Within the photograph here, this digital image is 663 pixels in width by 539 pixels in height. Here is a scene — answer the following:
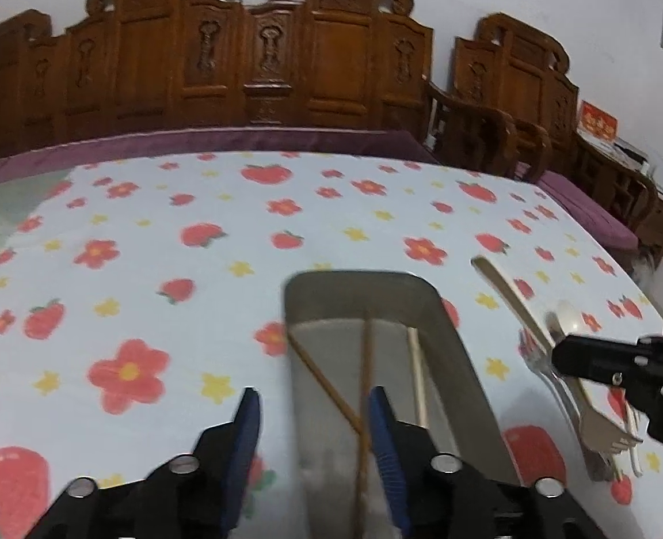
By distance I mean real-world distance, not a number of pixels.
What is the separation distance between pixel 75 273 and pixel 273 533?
0.325 meters

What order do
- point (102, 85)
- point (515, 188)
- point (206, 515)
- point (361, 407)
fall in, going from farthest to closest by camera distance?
1. point (102, 85)
2. point (515, 188)
3. point (361, 407)
4. point (206, 515)

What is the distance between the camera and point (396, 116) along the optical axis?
4.051ft

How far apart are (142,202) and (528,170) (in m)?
0.923

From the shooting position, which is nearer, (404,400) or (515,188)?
(404,400)

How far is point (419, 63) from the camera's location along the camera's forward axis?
1.163 meters

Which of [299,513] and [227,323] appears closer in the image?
[299,513]

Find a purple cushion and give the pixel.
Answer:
[213,139]

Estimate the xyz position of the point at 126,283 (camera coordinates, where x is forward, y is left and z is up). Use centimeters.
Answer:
(31.2, 20.5, -0.9)

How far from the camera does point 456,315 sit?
0.337 m

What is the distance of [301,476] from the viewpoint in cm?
19.3

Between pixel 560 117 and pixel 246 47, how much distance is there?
4.541 ft

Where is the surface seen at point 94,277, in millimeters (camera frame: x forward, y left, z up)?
(312, 248, -2)

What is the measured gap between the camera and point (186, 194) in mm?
467

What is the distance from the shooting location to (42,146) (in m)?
1.008

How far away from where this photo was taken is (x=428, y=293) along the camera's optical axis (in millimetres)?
279

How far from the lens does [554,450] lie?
0.222m

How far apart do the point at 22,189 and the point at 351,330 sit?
2.198ft
